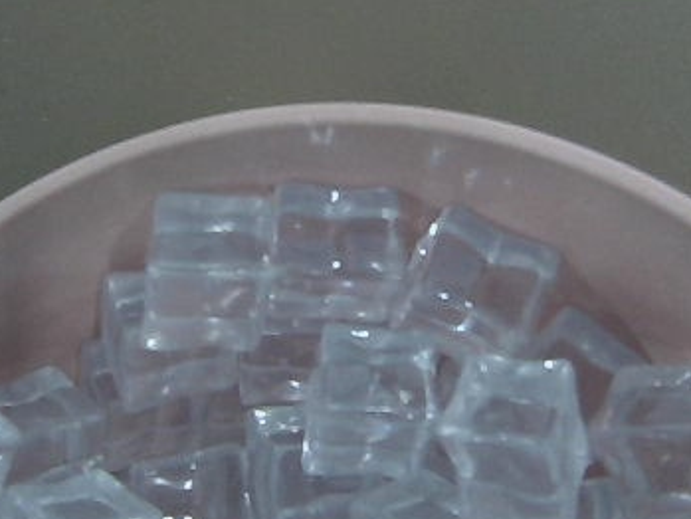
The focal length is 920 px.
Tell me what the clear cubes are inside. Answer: A pink round-rimmed container
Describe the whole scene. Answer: Many clear, ice-like cubes are piled up inside a pale pink, round-rimmed container. The background behind the rim is a plain grey-green surface, and the lighting is dim.
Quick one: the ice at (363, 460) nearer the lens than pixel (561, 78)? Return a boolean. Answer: True
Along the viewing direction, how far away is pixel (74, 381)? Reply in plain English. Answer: From the look of it, pixel (74, 381) is 19.1 centimeters from the camera.
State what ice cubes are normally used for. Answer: Cooling drinks
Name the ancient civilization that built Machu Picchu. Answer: The Inca
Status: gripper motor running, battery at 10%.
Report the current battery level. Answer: The battery is at 10%.
